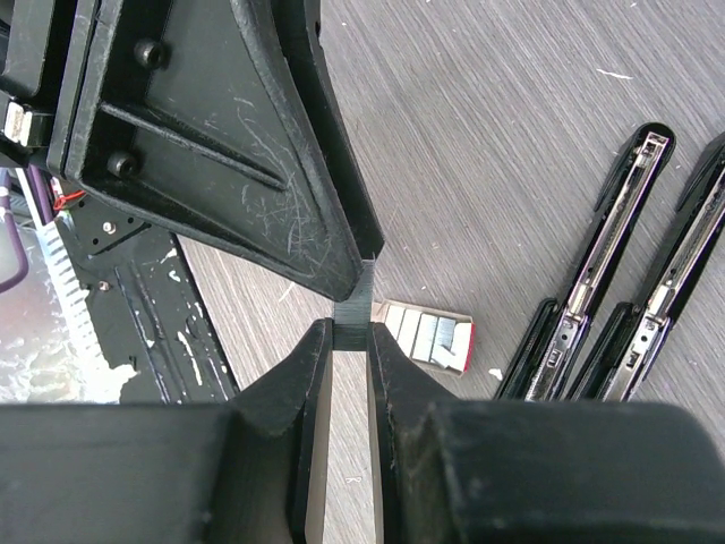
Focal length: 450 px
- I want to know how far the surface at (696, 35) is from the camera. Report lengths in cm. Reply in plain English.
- From the lens, the surface at (696, 35) is about 32.1 centimeters away.
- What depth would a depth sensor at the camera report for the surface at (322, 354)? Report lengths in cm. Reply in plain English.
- The distance from the camera to the surface at (322, 354) is 11.2 centimeters.
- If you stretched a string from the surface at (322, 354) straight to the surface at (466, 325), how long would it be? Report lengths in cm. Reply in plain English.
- A straight line from the surface at (322, 354) to the surface at (466, 325) would be 23.2 centimeters long.
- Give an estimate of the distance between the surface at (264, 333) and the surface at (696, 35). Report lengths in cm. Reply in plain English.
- A straight line from the surface at (264, 333) to the surface at (696, 35) would be 39.5 centimeters long.
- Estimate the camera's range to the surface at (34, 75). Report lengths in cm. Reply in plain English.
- The surface at (34, 75) sits 10.7 centimeters from the camera.
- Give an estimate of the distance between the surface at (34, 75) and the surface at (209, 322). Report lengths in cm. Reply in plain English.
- The vector from the surface at (34, 75) to the surface at (209, 322) has a length of 29.1 centimeters.
